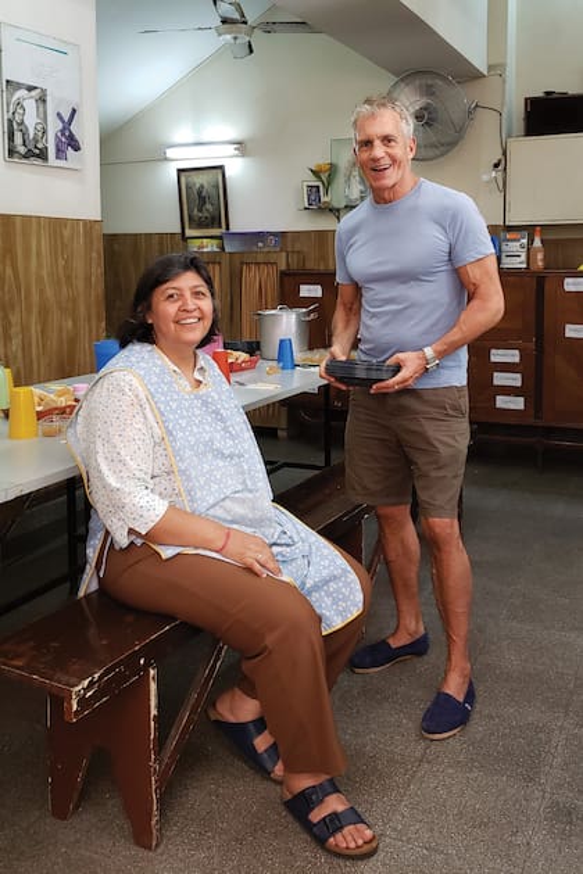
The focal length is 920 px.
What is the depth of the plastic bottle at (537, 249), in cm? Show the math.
Endpoints: (536, 226), (536, 271)
Real size ~ 25.4 cm
Apparent size = 271 - 226 = 45 px
Depth = focal length * real size / apparent size = 920 * 25.4 / 45 = 519.3 cm
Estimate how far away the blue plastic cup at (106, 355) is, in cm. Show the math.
Endpoints: (99, 340), (99, 371)
Real size ~ 10.4 cm
Apparent size = 371 - 340 = 31 px
Depth = focal length * real size / apparent size = 920 * 10.4 / 31 = 308.6 cm
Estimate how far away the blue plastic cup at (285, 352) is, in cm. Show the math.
Endpoints: (283, 337), (287, 370)
Real size ~ 13.6 cm
Apparent size = sqrt((287 - 283)**2 + (370 - 337)**2) = 33 px
Depth = focal length * real size / apparent size = 920 * 13.6 / 33 = 379.2 cm
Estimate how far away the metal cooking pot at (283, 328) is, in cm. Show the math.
Endpoints: (256, 317), (317, 317)
Real size ~ 27.1 cm
Apparent size = 317 - 256 = 61 px
Depth = focal length * real size / apparent size = 920 * 27.1 / 61 = 408.7 cm
